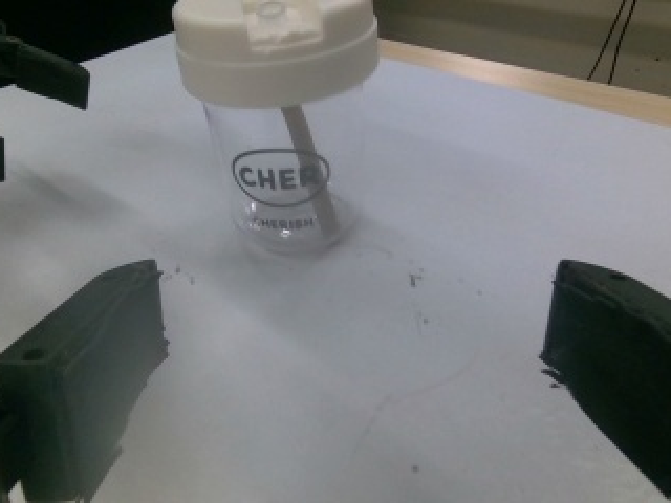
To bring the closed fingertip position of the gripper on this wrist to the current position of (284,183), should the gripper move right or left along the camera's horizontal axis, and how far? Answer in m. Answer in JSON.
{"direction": "left", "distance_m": 0.026}

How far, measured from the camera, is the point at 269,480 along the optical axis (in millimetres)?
150

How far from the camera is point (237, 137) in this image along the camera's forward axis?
18.6cm

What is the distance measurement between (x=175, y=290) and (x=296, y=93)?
113 mm

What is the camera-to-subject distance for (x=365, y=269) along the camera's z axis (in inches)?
8.77

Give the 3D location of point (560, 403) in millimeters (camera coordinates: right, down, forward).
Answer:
(80, 54, 167)

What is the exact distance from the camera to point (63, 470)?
2.41 inches

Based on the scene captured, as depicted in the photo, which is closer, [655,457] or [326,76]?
[655,457]

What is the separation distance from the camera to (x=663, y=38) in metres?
1.166

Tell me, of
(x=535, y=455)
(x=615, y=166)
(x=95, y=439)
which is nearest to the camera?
(x=95, y=439)

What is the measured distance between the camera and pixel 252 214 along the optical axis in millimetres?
215

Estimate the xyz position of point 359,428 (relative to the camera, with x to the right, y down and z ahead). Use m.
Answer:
(0.008, 0.063, 0.163)

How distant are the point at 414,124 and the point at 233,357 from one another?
22.1 cm

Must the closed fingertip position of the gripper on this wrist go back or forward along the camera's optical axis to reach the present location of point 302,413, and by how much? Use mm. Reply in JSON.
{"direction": "forward", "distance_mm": 55}

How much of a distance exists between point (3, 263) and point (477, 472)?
0.831 ft

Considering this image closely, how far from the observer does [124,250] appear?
0.242 meters

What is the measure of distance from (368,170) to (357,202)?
0.127ft

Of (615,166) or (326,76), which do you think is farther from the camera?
(615,166)

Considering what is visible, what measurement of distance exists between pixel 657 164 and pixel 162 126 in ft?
1.112

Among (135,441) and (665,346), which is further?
(135,441)

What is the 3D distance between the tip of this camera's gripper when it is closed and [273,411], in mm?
81

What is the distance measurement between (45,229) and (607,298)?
0.930ft

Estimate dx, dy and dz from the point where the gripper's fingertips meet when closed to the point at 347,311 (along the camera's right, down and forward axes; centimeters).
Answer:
(0.1, 2.0, 9.1)

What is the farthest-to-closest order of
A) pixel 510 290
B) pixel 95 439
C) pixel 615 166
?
pixel 615 166 > pixel 510 290 > pixel 95 439

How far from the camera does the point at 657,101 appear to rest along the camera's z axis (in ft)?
1.257

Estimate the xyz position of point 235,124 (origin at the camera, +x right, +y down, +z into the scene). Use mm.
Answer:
(-40, -51, 182)

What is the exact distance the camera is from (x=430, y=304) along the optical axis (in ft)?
0.670
